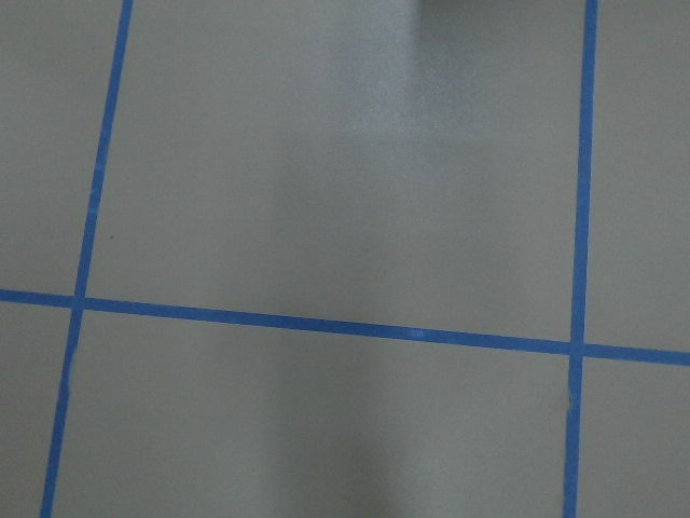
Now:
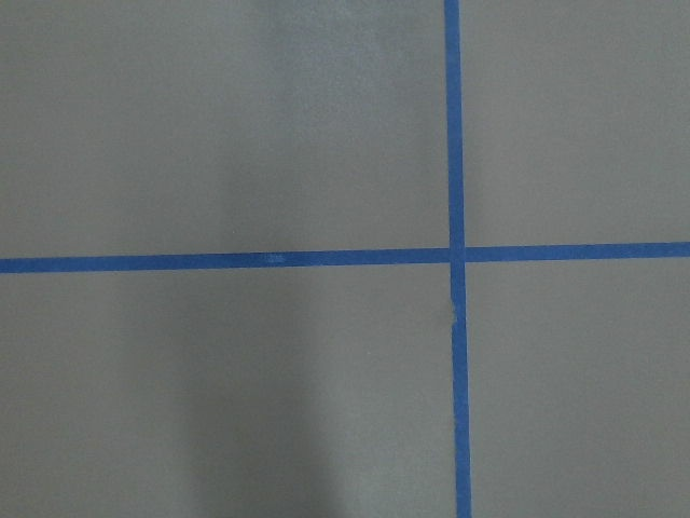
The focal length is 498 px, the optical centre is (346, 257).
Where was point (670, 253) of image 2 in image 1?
out of view
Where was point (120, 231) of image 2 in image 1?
[289, 295]
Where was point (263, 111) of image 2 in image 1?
[418, 209]
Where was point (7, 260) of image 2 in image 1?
[194, 309]
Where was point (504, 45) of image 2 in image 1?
[629, 174]
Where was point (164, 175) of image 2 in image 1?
[330, 253]
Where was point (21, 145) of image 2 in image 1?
[218, 216]
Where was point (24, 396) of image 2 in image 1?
[193, 424]
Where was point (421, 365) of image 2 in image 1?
[536, 443]
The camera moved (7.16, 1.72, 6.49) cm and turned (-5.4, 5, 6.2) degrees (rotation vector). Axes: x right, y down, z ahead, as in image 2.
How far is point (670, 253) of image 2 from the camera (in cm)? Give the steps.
In image 1: out of view, so can't triangulate
Estimated depth ≈ 32.9 cm
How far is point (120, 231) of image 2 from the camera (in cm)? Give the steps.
In image 1: (289, 295)
Lens distortion: small
Corrected for the turn = (289, 295) rotated by (5.4, -5, -6.2) degrees = (247, 257)
Shift in x = 247 - 120 = 127 px
Pixels from centre = 247 - 346 = -99 px
Depth = (focal length * move right - pixels from centre * move ahead) / shift = (498 * 7.16 - (-99) * 6.49) / 127 = (3565.68 - (-642.51)) / 127 = 4208.19 / 127 = 33.1 cm
